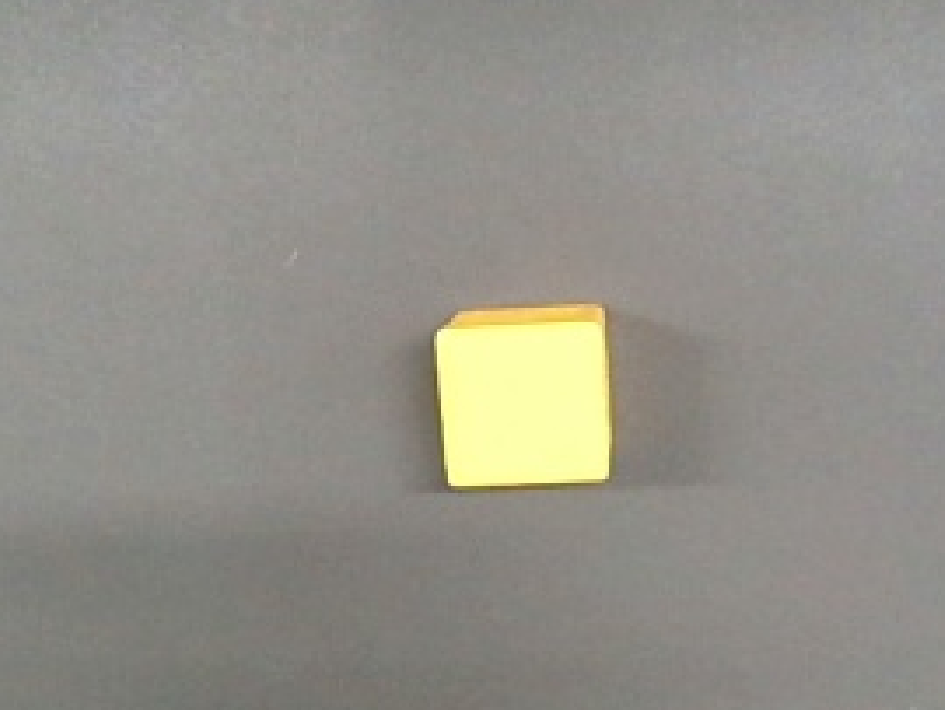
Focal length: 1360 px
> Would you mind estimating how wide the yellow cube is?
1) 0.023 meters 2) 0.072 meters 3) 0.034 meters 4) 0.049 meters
4)
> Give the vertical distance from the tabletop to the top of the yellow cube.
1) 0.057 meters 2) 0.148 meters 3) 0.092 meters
1)
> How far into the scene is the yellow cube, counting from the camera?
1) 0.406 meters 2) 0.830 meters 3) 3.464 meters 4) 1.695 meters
1)
